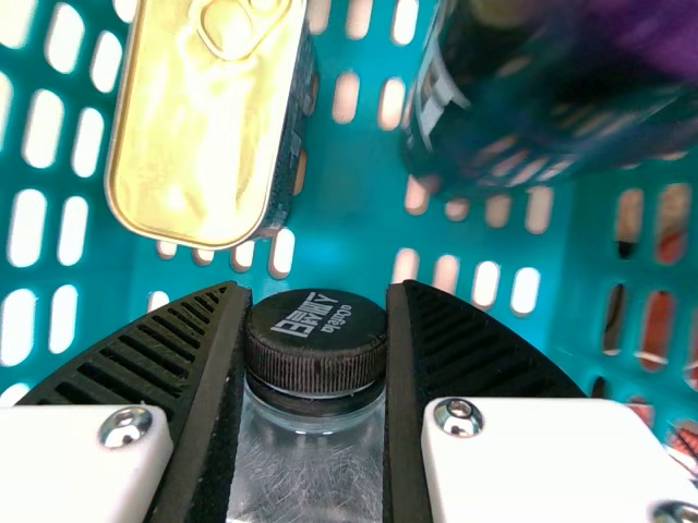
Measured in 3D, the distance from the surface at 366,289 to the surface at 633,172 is 0.113 m.
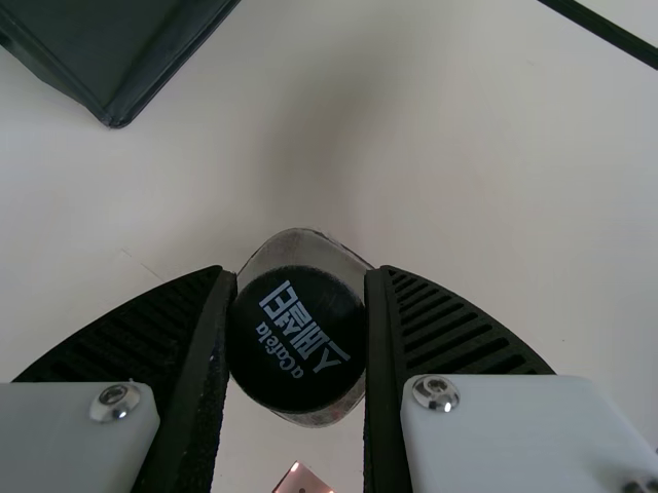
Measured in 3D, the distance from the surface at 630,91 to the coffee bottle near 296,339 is 0.327 m.
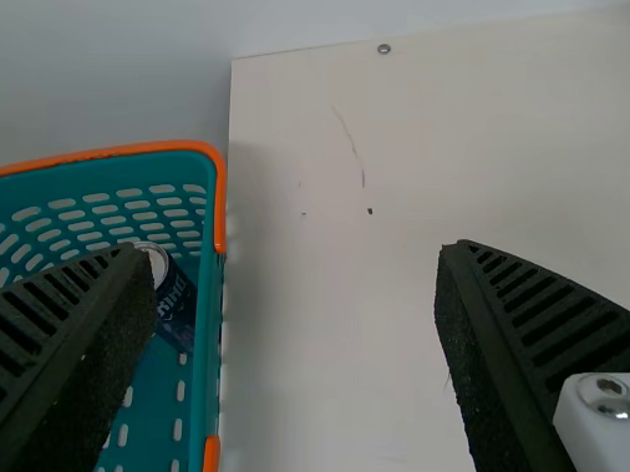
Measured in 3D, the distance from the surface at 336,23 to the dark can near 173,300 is 0.328 m.
